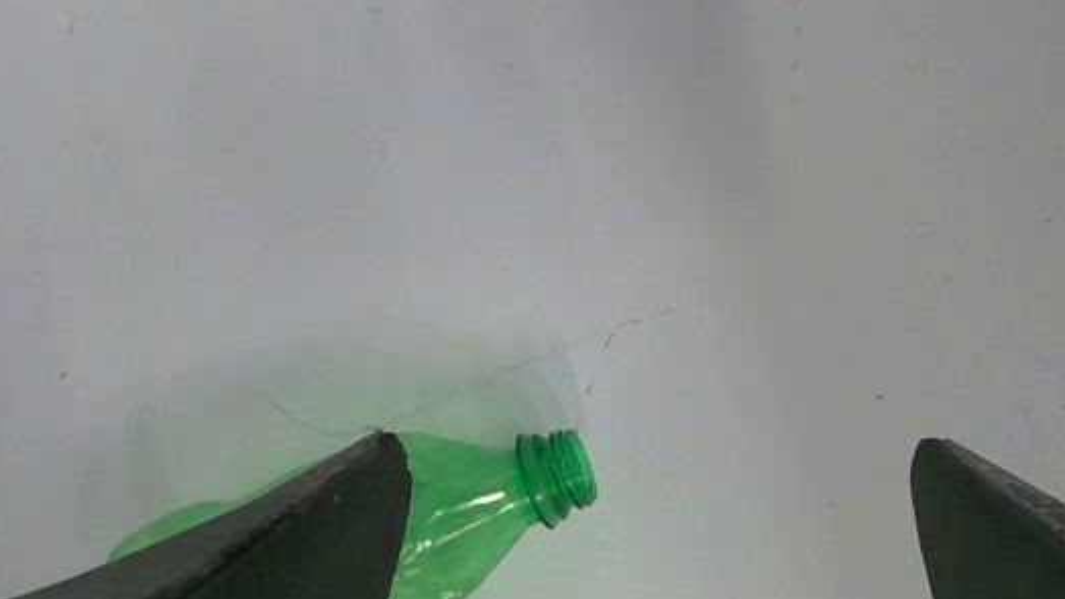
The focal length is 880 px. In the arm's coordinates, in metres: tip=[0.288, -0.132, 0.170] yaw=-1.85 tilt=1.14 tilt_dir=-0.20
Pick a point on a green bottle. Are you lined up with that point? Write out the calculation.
Green bottle: at (479, 516)
Spot straight below the gripper: (730, 519)
Offset right in the image ≈ -0.074 m
Offset up in the image ≈ -0.002 m
Image right, in the arm's axes = (cos(yaw), sin(yaw)) = (cos(-1.85), sin(-1.85)) = (-0.276, -0.961)
Image up, in the arm's axes = (-sin(yaw), cos(yaw)) = (0.961, -0.276)
Move = offset right × image right + offset up × image up = -0.074 × (-0.276, -0.961) + (-0.002) × (0.961, -0.276) = (0.019, 0.072) m
Target = tip + move = (0.288, -0.132) + (0.019, 0.072) = (0.307, -0.060) m
Distance to move = √(0.019² + 0.072²) = 0.074 m
Lined up (within 0.02 m)? 0.074 ≥ 0.02, so no
